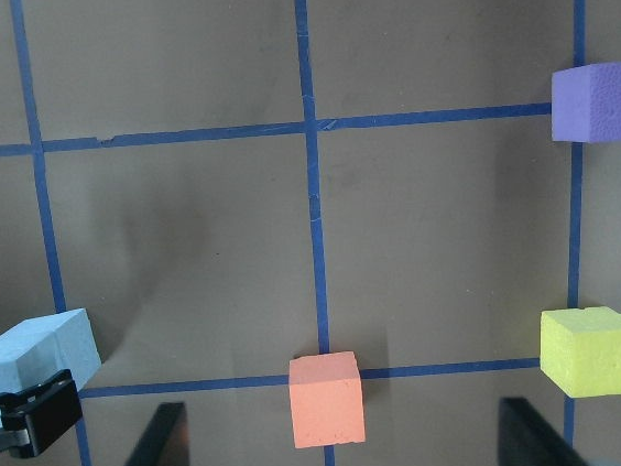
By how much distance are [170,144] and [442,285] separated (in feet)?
0.93

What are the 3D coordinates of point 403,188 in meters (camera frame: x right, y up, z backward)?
(0.084, 0.040, -0.466)

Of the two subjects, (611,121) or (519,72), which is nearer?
(611,121)

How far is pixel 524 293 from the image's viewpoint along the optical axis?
48.8cm

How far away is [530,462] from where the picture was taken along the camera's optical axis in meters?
0.13

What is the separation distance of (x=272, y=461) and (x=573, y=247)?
357mm

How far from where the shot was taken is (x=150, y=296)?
0.48 m

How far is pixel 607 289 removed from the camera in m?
0.49

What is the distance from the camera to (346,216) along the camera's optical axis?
470 mm

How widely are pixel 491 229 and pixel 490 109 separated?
0.11 meters

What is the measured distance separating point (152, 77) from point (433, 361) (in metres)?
0.37

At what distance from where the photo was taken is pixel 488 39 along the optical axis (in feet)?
1.45

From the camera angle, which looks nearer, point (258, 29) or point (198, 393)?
point (258, 29)

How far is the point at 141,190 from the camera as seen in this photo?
0.46 metres

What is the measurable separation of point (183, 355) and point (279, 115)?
245 mm

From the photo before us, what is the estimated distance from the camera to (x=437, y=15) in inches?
17.24

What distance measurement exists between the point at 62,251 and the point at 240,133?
200mm

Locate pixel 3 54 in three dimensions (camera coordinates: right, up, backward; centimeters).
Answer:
(-26.7, 15.5, -43.7)

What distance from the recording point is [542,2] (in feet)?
1.43

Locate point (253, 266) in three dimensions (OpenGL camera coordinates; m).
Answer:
(-0.053, -0.031, -0.478)

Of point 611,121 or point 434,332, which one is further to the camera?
point 434,332
